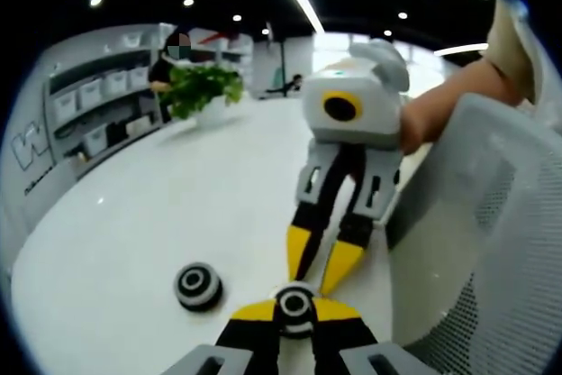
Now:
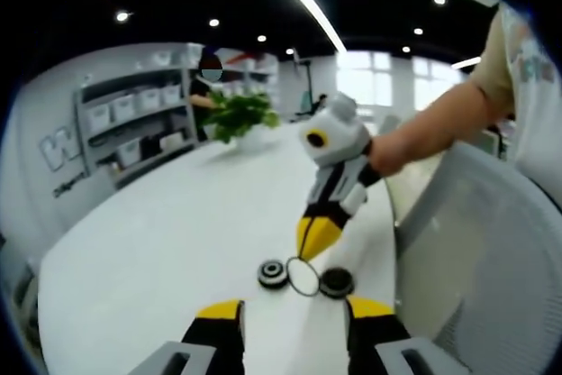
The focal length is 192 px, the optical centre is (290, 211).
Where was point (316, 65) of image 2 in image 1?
[291, 45]
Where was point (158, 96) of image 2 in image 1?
[126, 79]
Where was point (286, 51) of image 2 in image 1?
[262, 32]
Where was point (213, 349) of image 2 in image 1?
on the gripper
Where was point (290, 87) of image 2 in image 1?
[262, 65]
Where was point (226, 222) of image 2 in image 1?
[161, 207]
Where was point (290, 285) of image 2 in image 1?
[225, 302]
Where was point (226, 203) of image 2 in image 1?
[168, 184]
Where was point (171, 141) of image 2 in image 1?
[138, 125]
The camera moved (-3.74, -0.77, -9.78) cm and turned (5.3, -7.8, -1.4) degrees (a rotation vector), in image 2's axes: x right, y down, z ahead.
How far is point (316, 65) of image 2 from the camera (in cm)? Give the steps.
Same point in image 1: (291, 45)
Lens distortion: too large to triangulate
Estimated depth: about 380.9 cm
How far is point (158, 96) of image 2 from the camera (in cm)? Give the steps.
Same point in image 1: (126, 79)
Lens distortion: too large to triangulate
Estimated depth: about 150.1 cm
